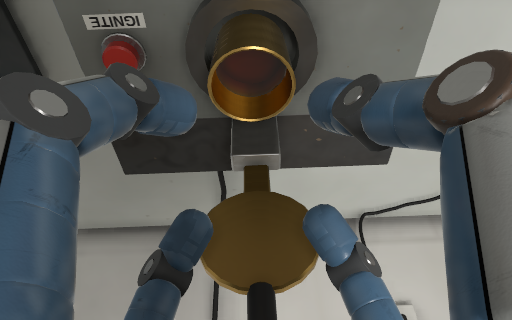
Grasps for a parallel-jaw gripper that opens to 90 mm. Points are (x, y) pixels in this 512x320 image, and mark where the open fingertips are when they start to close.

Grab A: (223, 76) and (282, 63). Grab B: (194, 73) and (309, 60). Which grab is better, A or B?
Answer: B

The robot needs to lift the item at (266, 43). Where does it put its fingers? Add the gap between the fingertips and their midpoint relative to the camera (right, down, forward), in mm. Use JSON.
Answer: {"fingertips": [[198, 54], [302, 51]], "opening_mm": 81, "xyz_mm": [-4, -83, 275]}

